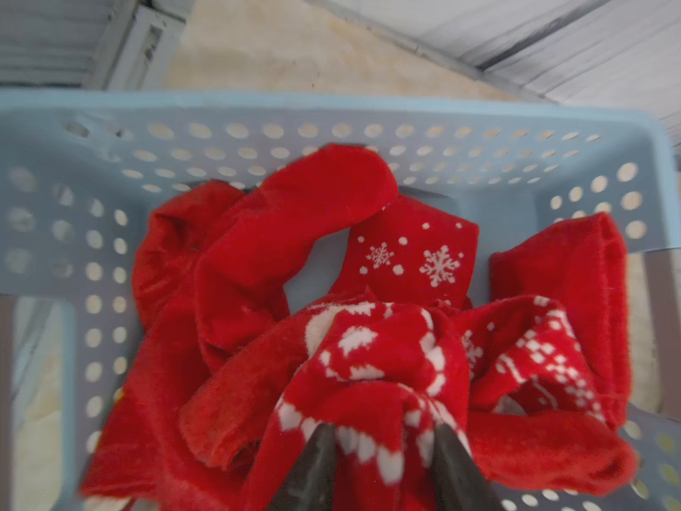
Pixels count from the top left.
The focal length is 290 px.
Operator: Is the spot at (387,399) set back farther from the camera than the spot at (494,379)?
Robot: nope
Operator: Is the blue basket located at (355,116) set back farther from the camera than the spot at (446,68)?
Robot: nope
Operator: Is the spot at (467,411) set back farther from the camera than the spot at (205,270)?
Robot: nope
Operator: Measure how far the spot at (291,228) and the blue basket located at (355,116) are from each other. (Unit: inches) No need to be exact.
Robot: Roughly 2 inches.
